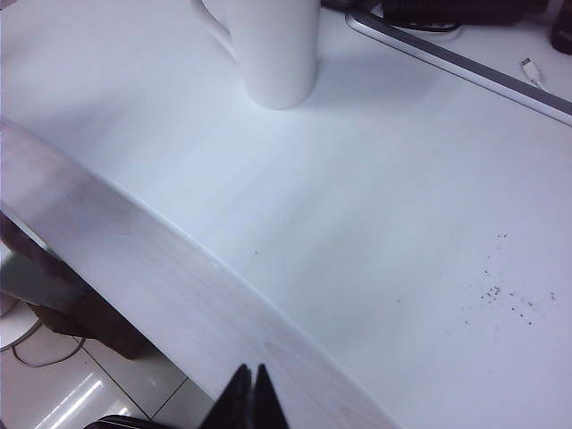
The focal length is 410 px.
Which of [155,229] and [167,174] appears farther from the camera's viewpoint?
[167,174]

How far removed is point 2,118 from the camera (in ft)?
1.34

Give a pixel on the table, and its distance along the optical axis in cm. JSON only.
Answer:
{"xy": [375, 232], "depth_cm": 32.4}

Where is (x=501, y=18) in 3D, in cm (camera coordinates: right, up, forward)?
(22.4, 20.7, 43.3)

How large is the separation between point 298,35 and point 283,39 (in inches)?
0.48

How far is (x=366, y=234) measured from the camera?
323 millimetres

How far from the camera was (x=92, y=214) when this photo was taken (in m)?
0.34

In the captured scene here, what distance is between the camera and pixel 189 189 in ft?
1.16

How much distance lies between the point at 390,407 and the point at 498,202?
7.37 inches

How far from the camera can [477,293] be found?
11.59 inches

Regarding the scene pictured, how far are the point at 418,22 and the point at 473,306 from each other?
0.32m

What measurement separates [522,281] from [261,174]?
8.69 inches

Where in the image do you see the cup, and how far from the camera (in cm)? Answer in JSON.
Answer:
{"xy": [272, 53], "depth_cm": 33.9}

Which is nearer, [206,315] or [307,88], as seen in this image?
[206,315]

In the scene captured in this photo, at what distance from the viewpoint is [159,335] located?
0.29 meters

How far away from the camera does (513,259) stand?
308mm

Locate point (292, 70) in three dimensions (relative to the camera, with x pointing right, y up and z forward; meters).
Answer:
(0.001, 0.127, 0.362)

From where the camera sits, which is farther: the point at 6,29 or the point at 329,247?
the point at 6,29

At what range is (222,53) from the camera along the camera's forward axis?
17.80 inches
